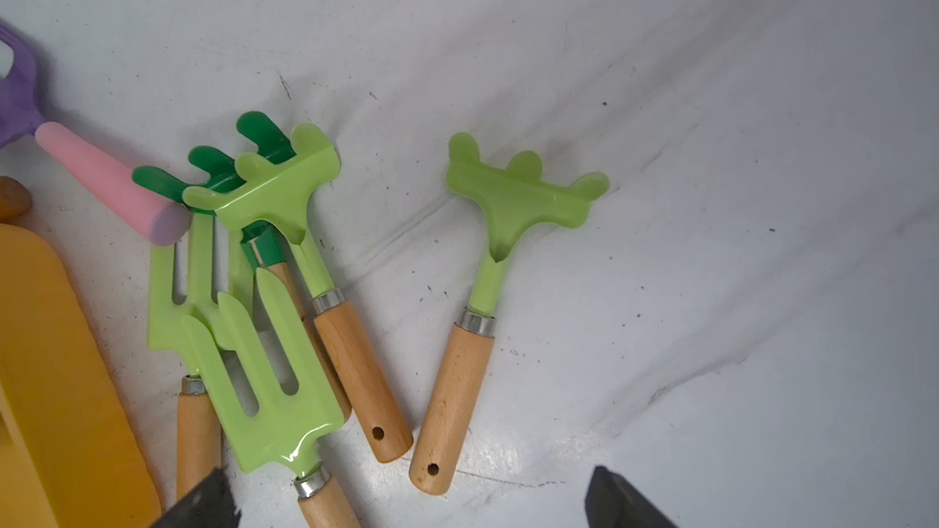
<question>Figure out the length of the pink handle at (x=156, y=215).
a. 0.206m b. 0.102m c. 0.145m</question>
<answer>b.</answer>
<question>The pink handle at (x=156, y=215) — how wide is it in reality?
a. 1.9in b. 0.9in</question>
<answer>b.</answer>
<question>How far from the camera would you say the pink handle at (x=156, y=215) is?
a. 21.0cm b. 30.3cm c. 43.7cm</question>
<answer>a.</answer>
